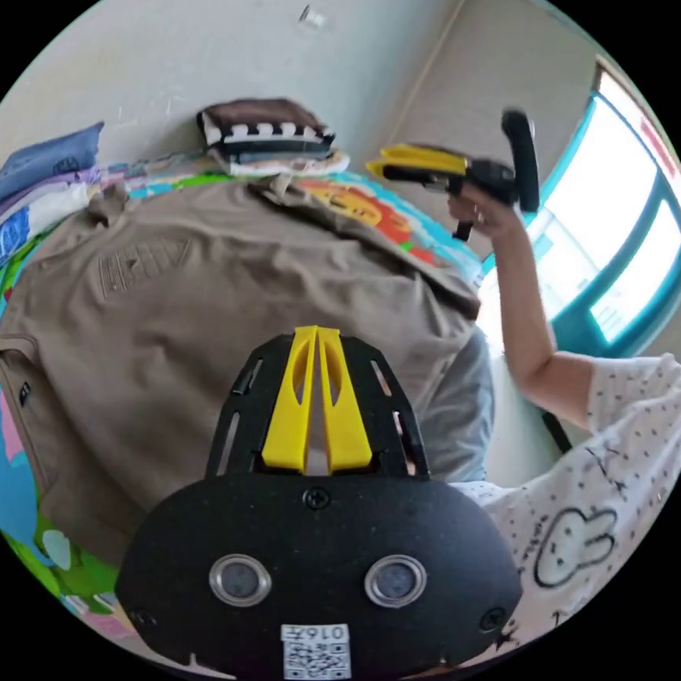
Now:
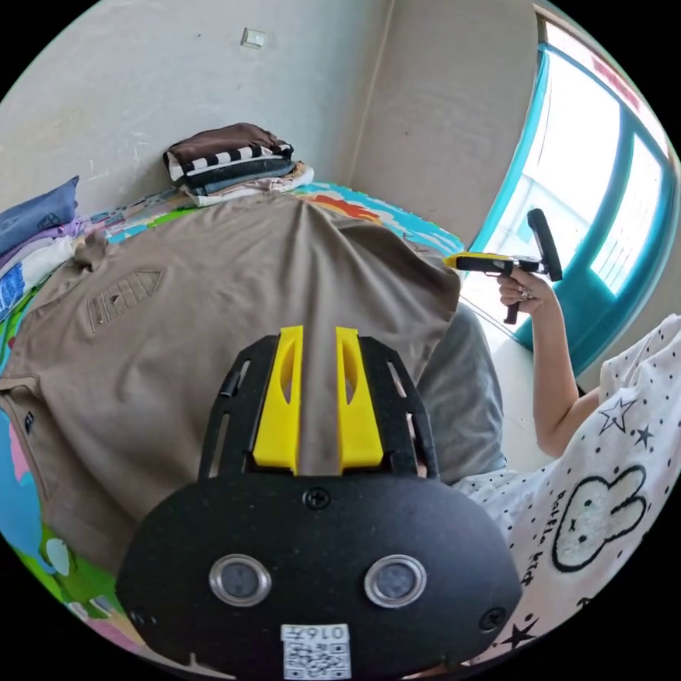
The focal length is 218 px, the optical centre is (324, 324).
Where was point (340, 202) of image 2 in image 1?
[372, 199]
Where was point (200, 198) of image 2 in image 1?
[232, 167]
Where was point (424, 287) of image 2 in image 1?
[447, 305]
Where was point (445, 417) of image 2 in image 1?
[443, 426]
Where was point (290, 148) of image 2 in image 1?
[332, 134]
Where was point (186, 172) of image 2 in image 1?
[224, 138]
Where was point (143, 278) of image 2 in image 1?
[167, 245]
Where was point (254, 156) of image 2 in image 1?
[296, 135]
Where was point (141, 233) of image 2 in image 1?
[166, 194]
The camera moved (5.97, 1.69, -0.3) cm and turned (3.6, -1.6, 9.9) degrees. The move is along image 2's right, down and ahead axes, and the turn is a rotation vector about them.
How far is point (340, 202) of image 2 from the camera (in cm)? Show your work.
Same point in image 1: (372, 199)
Lens distortion: too large to triangulate
Estimated depth ≈ 73.4 cm
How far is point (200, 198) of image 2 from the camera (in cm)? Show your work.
Same point in image 1: (232, 167)
Lens distortion: too large to triangulate
Estimated depth ≈ 58.8 cm
